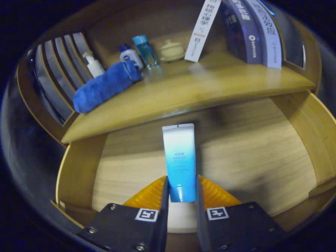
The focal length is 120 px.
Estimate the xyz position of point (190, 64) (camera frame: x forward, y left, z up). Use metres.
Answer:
(0.262, -0.049, 0.173)

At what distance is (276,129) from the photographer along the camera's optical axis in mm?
174

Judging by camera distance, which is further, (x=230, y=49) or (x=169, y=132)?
(x=230, y=49)

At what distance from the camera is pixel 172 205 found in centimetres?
15.6

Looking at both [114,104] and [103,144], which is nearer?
[114,104]

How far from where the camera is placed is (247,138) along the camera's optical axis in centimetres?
18.9

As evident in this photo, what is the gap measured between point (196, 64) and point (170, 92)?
151mm

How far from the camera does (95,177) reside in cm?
25.3

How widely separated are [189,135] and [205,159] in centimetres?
8.8

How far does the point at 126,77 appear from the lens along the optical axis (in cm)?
23.6

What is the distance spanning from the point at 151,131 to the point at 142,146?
4.7cm

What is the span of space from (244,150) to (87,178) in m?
0.354

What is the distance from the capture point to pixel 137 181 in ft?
0.683

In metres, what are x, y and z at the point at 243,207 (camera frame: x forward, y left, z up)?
(0.054, -0.050, -0.065)

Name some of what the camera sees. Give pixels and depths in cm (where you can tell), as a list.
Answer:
- rolled blue towel (104, 87): 22.5 cm
- blue cap (124, 48): 31.0 cm
- white pump bottle (94, 65): 31.4 cm
- slatted panel (56, 71)
- small cream lidded pot (171, 50): 28.4 cm
- wooden countertop (210, 89): 15.1 cm

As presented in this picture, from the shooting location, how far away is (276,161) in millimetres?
135

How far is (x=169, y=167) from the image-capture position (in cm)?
13.5
